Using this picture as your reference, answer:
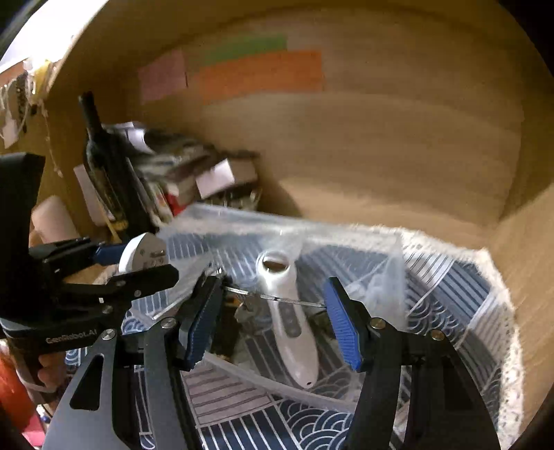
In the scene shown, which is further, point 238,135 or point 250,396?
point 238,135

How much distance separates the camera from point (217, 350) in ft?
0.586

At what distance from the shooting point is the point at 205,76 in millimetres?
270

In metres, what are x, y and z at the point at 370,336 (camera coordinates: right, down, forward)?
(0.037, 0.040, 0.068)

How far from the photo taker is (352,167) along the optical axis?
0.915ft

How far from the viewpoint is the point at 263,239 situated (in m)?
0.297

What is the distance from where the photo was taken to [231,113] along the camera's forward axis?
0.983 ft

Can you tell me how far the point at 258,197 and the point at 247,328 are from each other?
7.66 inches

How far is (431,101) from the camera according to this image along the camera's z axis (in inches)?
6.82

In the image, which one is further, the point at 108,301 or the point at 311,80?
the point at 311,80

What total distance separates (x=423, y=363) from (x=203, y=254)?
0.934 feet

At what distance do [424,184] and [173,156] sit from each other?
37.0 cm

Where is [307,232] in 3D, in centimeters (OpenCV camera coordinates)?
(4.6, 0.3, 28.1)

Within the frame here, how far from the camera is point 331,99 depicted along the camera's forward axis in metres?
0.233

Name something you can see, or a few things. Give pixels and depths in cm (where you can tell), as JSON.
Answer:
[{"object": "thin metal wire", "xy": [277, 297]}, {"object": "dark bottle", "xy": [103, 172], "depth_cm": 23.7}]

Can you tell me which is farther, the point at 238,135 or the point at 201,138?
the point at 201,138

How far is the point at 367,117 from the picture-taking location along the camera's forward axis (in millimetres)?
229

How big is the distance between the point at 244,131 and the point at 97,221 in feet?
1.216
